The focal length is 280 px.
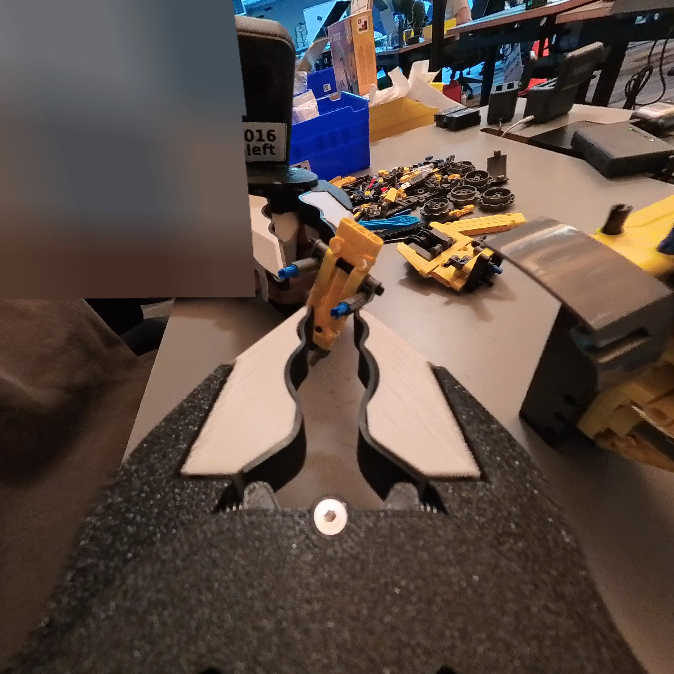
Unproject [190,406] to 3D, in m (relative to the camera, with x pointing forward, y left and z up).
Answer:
(0.079, 0.041, -0.019)

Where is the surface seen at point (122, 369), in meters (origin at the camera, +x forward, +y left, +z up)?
(0.292, 0.221, -0.033)

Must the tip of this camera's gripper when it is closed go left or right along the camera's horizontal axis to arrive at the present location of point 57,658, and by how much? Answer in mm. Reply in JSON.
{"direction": "left", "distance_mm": 39}

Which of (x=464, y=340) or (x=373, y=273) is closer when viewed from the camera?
(x=464, y=340)

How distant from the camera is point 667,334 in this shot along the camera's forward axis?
0.08m

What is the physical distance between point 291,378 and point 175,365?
238 mm

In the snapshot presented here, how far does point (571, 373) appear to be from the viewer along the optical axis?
0.415 ft

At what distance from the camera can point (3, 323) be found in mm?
202

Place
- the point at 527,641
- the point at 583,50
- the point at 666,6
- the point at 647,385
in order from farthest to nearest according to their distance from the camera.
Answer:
the point at 583,50 > the point at 666,6 > the point at 647,385 > the point at 527,641

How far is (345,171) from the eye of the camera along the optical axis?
55.0 cm

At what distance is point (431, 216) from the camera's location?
356 millimetres

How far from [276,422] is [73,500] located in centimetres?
21.3

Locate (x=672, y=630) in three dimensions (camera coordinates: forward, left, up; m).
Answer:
(0.110, -0.130, -0.114)

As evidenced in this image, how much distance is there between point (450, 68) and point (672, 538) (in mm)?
5083

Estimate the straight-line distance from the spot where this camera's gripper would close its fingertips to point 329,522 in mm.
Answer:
110

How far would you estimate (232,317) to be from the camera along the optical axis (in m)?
0.32

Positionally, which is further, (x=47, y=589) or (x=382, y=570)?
(x=47, y=589)

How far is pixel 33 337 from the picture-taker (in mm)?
215

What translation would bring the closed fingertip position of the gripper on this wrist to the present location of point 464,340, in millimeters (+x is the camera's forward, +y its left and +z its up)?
(73, -102, -17)

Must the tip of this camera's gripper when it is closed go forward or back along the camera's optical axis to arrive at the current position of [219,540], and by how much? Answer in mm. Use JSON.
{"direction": "back", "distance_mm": 104}

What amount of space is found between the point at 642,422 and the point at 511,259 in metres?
0.10

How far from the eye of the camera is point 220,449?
0.07m

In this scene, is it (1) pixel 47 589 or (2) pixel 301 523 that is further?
(1) pixel 47 589

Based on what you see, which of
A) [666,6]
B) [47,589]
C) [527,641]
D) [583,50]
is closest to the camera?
[527,641]

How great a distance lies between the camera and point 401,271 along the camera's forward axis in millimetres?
305

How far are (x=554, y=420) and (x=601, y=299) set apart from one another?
10.4cm

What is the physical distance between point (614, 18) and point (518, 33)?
0.61 meters
